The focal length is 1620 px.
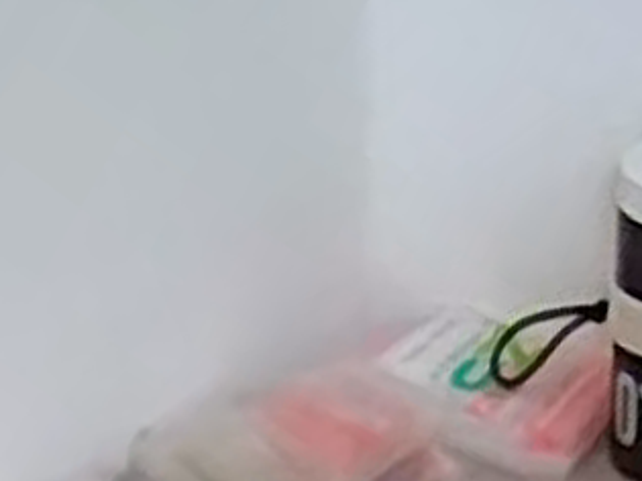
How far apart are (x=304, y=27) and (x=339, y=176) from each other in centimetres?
12.5

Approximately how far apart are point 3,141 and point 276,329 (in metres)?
0.26

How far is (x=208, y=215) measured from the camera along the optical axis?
1296 mm

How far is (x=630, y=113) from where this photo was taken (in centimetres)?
108.4

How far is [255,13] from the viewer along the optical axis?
1.20m

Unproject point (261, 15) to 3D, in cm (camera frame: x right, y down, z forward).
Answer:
(-4.3, -16.3, 119.4)

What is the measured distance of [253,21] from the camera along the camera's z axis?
1200 millimetres

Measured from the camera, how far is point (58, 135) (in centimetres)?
127.7

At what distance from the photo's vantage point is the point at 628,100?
1081mm

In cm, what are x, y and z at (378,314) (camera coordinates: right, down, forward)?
(4.6, 6.0, 130.7)

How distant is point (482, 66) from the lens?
1.14 metres

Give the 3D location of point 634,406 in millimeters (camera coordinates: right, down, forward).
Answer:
(210, 111, 1072)

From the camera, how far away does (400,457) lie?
1041 millimetres

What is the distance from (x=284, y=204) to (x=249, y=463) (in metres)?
0.32

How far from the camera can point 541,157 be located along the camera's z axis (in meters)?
1.17
